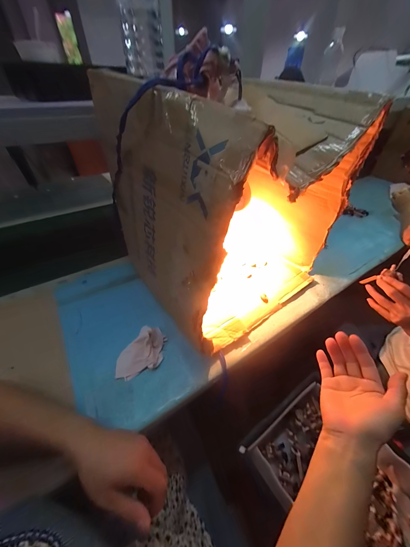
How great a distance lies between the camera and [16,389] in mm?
316

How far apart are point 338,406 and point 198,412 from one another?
41.4 cm

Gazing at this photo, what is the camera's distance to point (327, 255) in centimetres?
68.9

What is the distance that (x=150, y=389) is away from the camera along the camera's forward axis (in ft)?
1.217

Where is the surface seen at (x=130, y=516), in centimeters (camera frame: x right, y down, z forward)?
(-8.6, 28.3, 24.7)

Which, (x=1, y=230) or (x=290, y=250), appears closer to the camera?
(x=290, y=250)

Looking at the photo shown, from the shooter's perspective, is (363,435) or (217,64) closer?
(363,435)

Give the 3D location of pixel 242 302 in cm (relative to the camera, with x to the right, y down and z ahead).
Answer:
(10.1, 7.7, 56.7)

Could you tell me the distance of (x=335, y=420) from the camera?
0.276 meters

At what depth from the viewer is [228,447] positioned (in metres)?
0.523

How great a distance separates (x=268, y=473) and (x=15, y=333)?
2.175 ft

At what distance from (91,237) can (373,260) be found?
1.022 m

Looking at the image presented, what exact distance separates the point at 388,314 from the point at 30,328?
0.809m

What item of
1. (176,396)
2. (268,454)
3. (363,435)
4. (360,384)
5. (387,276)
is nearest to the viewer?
(363,435)

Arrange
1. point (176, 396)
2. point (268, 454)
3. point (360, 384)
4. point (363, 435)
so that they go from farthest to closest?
point (268, 454)
point (176, 396)
point (360, 384)
point (363, 435)

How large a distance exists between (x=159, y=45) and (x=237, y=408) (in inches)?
36.95

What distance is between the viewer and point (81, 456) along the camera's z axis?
0.882 feet

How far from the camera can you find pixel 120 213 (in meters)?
0.502

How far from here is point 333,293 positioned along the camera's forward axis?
1.845 feet

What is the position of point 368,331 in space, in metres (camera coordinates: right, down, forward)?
(0.527, 0.187, 0.682)

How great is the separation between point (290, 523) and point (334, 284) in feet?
1.691

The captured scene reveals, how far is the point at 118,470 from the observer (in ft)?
0.853

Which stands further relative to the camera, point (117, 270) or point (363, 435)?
point (117, 270)
